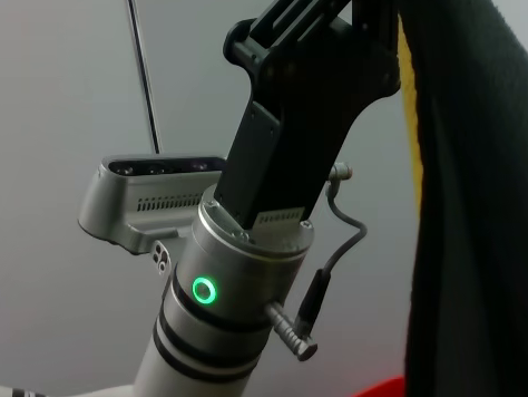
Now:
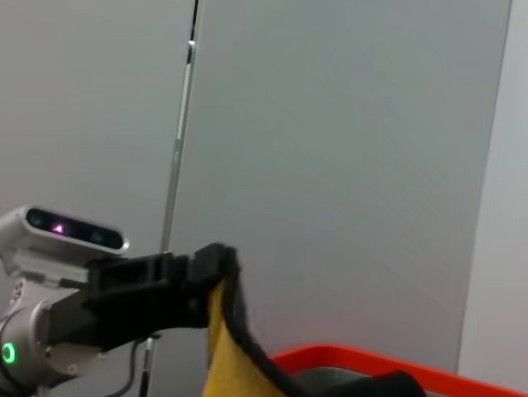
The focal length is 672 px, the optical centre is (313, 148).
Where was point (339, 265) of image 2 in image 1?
[395, 287]
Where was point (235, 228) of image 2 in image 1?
hidden
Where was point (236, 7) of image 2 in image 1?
[187, 50]
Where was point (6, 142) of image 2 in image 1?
out of view
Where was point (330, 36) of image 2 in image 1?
hidden
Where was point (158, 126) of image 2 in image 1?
hidden
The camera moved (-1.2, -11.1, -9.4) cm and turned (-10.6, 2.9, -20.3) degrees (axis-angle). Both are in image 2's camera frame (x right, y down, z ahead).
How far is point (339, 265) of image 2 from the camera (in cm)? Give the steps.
Same point in image 1: (395, 287)
Lens distortion: small
Corrected for the turn = (395, 287) rotated by (10.6, -2.9, 20.3) degrees = (329, 176)
Disparity in y = 176 − 265 = -89 px
Pixels from centre = 176 − 148 = 28 px
Depth = (focal length × move down − pixels from centre × move ahead) ÷ disparity = (672 × (-11.1) − 28 × (-9.4)) ÷ (-89) = (-7459.2 − (-263.2)) ÷ (-89) = -7196 ÷ (-89) = 80.9 cm
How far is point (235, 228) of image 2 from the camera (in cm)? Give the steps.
Same point in image 1: hidden, so can't triangulate
Depth ≈ 75.9 cm
